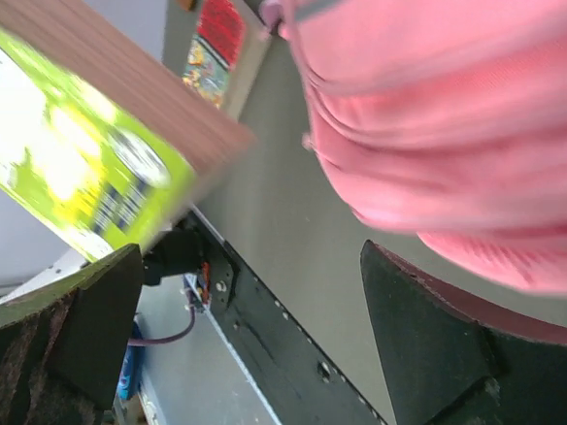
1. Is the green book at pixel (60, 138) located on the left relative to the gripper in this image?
Yes
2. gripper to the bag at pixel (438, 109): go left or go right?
right
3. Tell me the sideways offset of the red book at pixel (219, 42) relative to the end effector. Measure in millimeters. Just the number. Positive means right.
-43
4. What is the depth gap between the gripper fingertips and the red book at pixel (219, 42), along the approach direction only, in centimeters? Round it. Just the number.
33
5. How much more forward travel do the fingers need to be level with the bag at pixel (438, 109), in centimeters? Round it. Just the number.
6
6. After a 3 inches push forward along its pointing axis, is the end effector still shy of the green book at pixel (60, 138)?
No
